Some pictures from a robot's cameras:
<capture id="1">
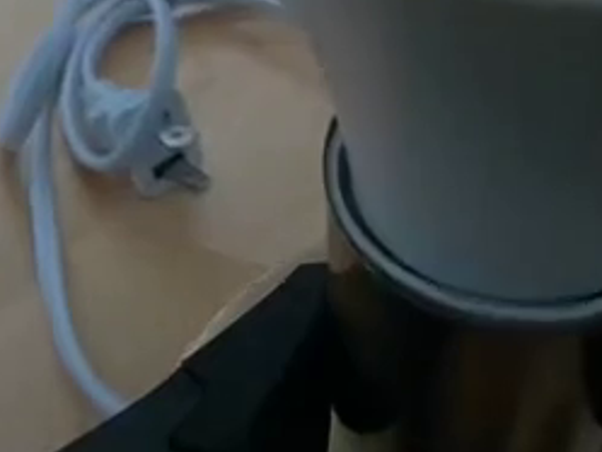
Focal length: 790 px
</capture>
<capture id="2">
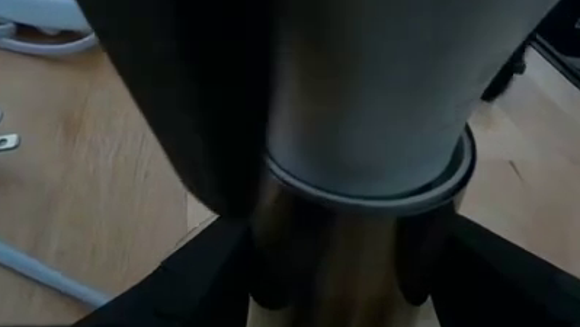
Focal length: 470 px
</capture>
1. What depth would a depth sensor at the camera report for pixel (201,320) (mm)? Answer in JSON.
{"value_mm": 64}
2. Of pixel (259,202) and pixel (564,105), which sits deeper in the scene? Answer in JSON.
{"value": "pixel (564,105)"}
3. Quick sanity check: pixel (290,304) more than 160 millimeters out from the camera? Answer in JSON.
{"value": false}
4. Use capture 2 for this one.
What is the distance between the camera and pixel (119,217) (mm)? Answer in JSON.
{"value_mm": 160}
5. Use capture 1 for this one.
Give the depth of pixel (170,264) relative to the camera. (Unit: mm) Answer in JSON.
{"value_mm": 189}
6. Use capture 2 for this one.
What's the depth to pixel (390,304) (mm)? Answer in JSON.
{"value_mm": 88}
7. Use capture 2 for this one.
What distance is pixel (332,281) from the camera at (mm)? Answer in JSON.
{"value_mm": 82}
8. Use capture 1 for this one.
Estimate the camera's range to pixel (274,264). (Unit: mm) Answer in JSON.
{"value_mm": 190}
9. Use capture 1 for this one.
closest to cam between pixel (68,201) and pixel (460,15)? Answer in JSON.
{"value": "pixel (460,15)"}
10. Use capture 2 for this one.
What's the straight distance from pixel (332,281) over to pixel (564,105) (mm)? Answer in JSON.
{"value_mm": 258}
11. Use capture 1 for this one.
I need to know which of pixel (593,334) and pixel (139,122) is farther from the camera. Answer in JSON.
{"value": "pixel (139,122)"}
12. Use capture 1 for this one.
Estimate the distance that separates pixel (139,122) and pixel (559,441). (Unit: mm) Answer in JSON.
{"value_mm": 142}
